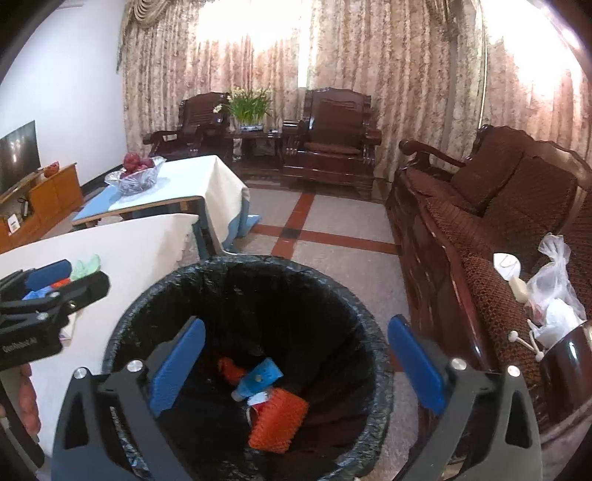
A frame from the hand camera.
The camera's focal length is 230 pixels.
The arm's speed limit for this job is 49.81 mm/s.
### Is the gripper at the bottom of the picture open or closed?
It is open.

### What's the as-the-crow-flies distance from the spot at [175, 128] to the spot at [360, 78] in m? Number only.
2.55

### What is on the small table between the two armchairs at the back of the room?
It is a green leafy plant in a pot.

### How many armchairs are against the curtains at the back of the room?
Two armchairs.

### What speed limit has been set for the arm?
49.81 mm/s

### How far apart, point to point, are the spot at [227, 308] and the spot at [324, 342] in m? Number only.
0.16

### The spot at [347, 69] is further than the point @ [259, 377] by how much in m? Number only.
1.43

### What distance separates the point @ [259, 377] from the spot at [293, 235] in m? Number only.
1.04

